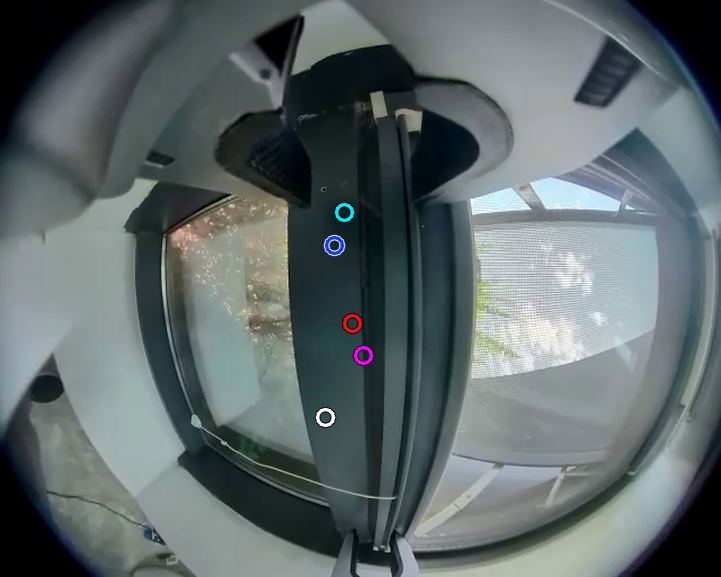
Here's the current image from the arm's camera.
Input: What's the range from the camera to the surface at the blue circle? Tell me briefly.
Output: That's 10.4 cm.
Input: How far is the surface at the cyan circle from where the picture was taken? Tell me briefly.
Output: Depth: 10.1 cm.
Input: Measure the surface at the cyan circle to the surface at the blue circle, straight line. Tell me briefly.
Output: It comes to 2.2 cm.
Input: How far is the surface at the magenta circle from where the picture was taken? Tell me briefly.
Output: Roughly 10.4 cm from the viewpoint.
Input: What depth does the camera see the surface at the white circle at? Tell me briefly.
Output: I'd say 11.4 cm.
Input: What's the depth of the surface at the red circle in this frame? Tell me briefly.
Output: It's about 10.4 cm away.
